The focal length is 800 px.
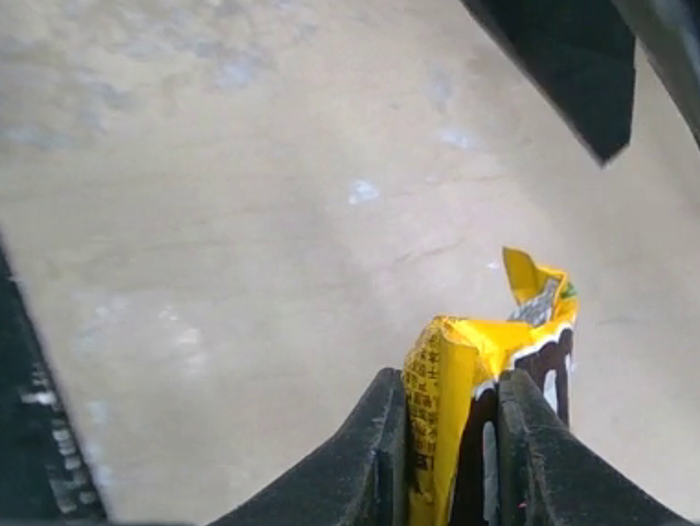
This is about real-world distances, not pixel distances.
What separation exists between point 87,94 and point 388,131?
16.9 cm

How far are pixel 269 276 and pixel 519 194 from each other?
0.502ft

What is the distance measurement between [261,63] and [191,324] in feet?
0.57

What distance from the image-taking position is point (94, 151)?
45.6cm

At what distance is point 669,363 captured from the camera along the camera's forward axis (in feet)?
1.36

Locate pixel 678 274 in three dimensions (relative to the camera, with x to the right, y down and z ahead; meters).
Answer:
(0.192, 0.007, 0.444)

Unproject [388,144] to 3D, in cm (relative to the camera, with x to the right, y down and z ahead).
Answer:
(2.4, -6.9, 47.3)

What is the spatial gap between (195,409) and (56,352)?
0.07 metres

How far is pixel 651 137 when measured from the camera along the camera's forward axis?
49.3 cm

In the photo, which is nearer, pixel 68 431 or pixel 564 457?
pixel 564 457

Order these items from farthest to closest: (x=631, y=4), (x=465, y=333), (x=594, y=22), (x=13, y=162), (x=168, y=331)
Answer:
(x=13, y=162)
(x=168, y=331)
(x=594, y=22)
(x=631, y=4)
(x=465, y=333)

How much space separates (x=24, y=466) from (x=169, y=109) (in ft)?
0.69

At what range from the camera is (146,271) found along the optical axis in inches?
16.63

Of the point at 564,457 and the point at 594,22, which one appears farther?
the point at 594,22

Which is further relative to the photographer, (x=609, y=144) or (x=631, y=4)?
(x=609, y=144)

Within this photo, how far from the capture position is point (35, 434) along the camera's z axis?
1.232 feet

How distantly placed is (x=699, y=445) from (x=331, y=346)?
198 mm

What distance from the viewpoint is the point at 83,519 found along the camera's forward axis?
0.36 metres

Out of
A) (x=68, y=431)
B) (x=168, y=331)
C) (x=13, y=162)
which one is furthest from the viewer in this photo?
(x=13, y=162)

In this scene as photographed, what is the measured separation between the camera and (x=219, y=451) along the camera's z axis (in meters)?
0.38

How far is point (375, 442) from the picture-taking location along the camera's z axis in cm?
10.3

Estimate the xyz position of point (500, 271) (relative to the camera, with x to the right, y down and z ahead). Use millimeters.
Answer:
(84, 5, 436)

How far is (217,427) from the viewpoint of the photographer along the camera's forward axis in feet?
1.26
